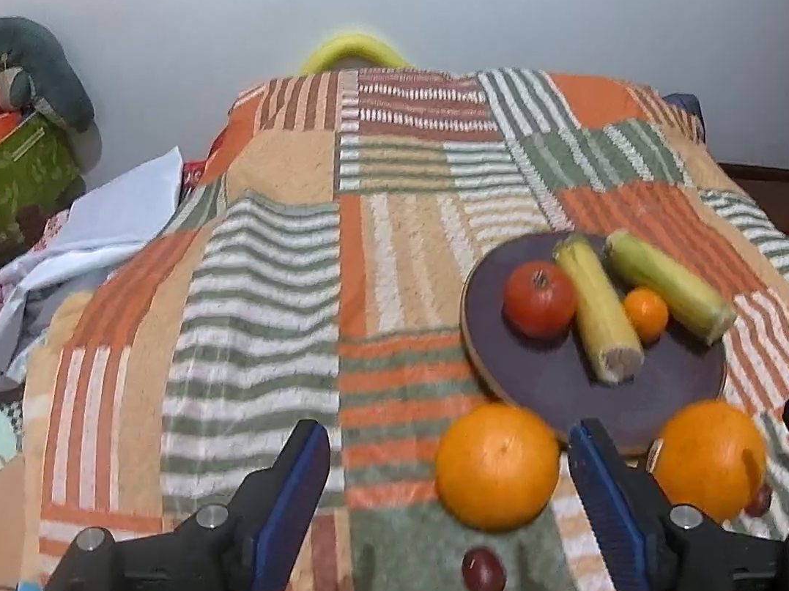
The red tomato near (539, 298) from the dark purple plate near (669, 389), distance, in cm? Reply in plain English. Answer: Measured point to point, the red tomato near (539, 298) and the dark purple plate near (669, 389) are 11.2 cm apart.
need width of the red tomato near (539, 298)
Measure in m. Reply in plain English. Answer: To fit around the red tomato near (539, 298), the fingers should spread 0.047 m.
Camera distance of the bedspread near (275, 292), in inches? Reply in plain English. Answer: The camera sees the bedspread near (275, 292) at a depth of 12.4 in.
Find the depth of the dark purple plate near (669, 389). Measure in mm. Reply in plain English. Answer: The depth of the dark purple plate near (669, 389) is 277 mm.
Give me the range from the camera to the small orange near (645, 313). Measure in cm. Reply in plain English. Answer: The z-distance from the camera to the small orange near (645, 313) is 28.8 cm.
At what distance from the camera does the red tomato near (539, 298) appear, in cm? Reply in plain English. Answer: The red tomato near (539, 298) sits 27.3 cm from the camera.
